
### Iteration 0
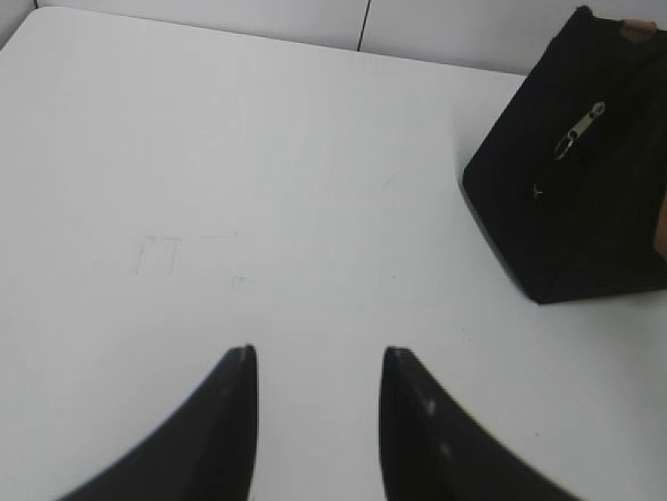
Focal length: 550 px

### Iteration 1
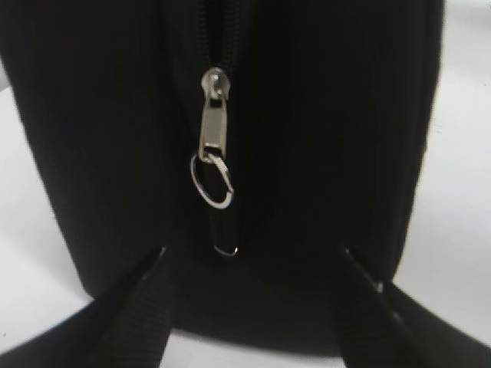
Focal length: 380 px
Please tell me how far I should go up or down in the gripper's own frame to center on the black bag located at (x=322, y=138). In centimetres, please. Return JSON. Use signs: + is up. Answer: {"up_cm": 3.9}
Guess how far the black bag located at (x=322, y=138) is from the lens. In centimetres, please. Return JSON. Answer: {"estimate_cm": 12.8}
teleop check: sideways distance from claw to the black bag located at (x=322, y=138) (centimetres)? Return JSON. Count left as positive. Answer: {"left_cm": -2.3}
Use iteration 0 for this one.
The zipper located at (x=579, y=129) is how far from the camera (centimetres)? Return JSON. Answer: {"estimate_cm": 39.9}
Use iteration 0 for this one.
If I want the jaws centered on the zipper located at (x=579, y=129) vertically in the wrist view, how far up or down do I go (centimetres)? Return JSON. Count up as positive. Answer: {"up_cm": 0.7}
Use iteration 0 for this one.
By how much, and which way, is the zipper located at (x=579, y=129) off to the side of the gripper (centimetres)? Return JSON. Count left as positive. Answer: {"left_cm": -18.8}
